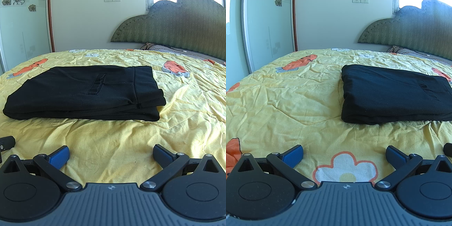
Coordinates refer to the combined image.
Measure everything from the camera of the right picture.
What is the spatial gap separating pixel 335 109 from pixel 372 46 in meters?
1.353

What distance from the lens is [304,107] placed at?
8.53 inches

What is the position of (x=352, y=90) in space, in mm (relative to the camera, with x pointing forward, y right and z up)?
(191, 20, 34)

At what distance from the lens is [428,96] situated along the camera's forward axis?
0.662ft

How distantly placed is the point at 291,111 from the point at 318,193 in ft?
0.567

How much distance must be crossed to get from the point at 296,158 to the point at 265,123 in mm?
100

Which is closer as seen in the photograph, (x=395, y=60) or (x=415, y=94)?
(x=415, y=94)

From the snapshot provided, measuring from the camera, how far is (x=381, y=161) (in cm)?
13.2

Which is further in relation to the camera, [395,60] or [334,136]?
[395,60]

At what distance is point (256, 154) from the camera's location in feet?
0.438

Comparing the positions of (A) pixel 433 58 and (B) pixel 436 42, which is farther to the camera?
(B) pixel 436 42

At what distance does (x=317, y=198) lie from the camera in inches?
1.98

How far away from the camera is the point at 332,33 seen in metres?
1.262

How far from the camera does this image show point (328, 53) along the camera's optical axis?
0.577 m

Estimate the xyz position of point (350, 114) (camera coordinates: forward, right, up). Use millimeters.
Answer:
(173, 15, -2)

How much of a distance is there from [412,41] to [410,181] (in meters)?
1.574

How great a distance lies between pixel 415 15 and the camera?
3.058ft
